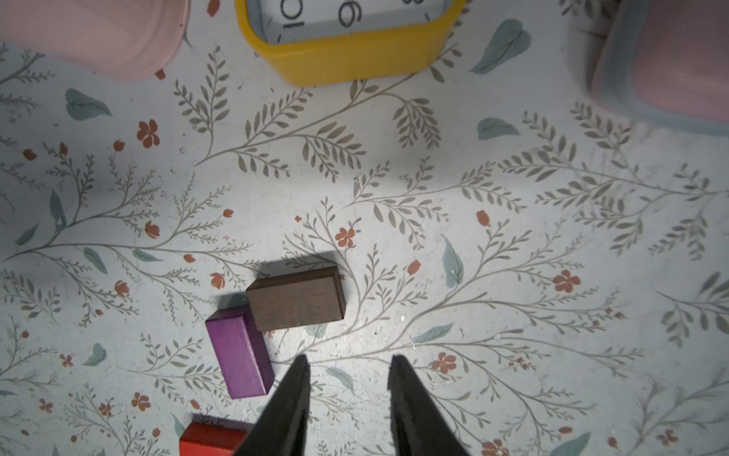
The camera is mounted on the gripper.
The left/right displacement of the brown block at pixel (300,298) relative to the tool tip is 1.4 inches to the left.
To reach the purple block at pixel (236,339), the hand has to go left.
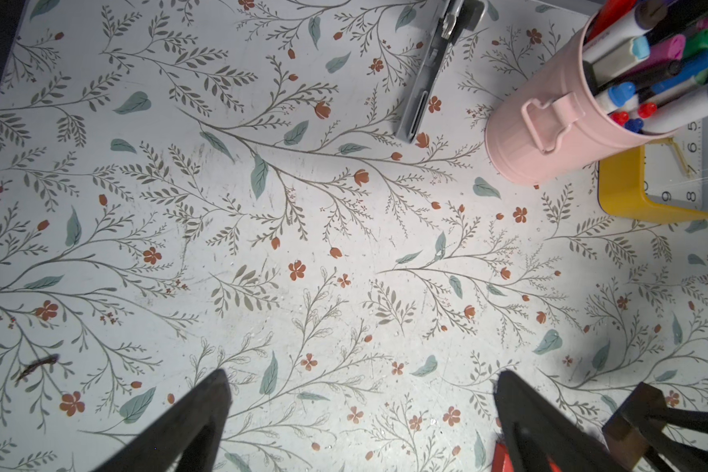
The left/right displacement of the pen cup at pixel (550,130) relative to the tool tip is 5.6 inches to the right.
